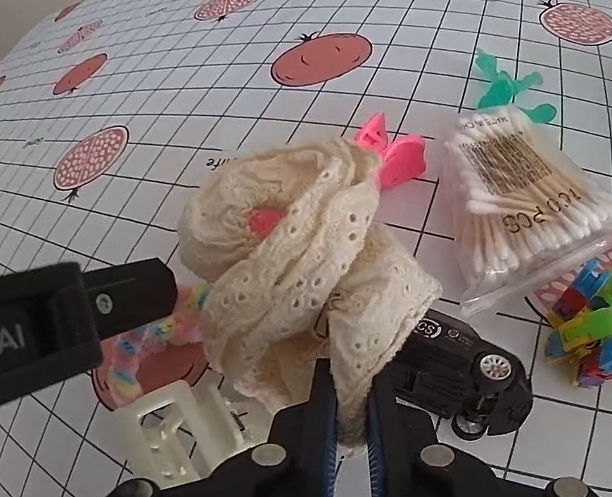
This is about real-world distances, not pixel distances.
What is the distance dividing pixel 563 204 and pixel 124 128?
0.960 feet

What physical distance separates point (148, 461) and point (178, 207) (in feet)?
0.470

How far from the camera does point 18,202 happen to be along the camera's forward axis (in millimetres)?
298

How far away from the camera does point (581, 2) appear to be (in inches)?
10.32

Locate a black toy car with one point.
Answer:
(469, 374)

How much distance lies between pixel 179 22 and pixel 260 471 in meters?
0.438

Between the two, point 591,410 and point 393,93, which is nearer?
point 591,410

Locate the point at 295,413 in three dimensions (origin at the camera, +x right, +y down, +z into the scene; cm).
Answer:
(-0.3, 3.8, 9.6)

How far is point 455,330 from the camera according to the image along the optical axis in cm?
13.2

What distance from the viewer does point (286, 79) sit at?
27.6 cm

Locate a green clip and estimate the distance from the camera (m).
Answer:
[508,89], 0.204 m

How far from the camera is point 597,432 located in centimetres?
12.1

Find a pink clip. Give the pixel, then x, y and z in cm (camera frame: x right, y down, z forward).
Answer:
(399, 159), at (4.2, -4.0, 19.0)

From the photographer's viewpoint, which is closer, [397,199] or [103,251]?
[397,199]

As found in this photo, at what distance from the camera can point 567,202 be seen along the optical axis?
5.72 inches

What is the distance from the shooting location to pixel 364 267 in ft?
0.392

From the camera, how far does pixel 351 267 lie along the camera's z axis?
12.0 centimetres

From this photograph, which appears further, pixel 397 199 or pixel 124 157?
pixel 124 157

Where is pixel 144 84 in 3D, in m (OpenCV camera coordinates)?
(-0.139, -0.139, 0.332)

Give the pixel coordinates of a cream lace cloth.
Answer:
[297, 254]

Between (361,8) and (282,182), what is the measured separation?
251 millimetres
